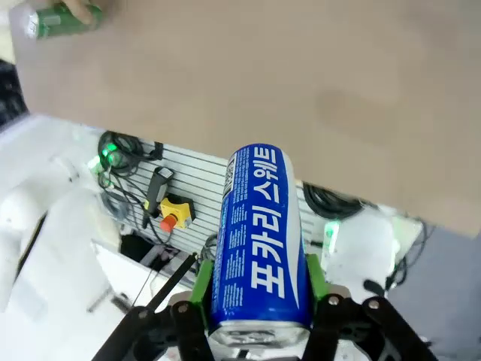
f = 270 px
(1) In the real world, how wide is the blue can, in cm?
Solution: 3.9 centimeters
